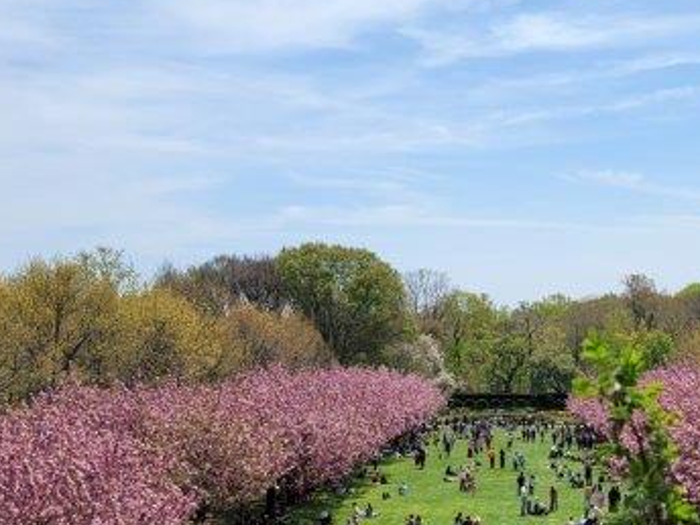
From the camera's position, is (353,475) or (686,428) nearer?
(686,428)

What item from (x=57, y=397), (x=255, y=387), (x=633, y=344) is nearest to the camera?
(x=633, y=344)

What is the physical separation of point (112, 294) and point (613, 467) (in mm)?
56937

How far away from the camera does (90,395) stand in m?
45.2

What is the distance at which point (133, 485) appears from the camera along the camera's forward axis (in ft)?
89.2

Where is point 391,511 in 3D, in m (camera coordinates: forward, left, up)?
(50.78, -1.98, -11.61)

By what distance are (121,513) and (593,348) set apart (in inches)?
825

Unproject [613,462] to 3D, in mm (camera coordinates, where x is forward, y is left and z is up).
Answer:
(5591, -1383, -1060)

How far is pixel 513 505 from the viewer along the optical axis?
2007 inches

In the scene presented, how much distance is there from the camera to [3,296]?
171ft

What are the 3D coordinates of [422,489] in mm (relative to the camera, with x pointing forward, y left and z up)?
(57901, -3875, -12095)

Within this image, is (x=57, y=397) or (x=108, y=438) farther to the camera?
(x=57, y=397)

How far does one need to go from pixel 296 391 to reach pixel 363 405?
716cm

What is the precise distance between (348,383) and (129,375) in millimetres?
13233

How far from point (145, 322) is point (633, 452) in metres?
60.8

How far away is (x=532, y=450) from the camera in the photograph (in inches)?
2914

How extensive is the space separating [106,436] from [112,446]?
0.54 meters

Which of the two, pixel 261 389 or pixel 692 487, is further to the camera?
pixel 261 389

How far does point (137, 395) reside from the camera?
4524cm

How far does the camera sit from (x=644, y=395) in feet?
18.0

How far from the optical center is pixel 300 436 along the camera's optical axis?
4784cm

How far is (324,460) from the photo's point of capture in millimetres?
50070

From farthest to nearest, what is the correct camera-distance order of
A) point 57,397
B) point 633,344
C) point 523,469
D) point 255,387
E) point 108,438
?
point 523,469 → point 255,387 → point 57,397 → point 108,438 → point 633,344
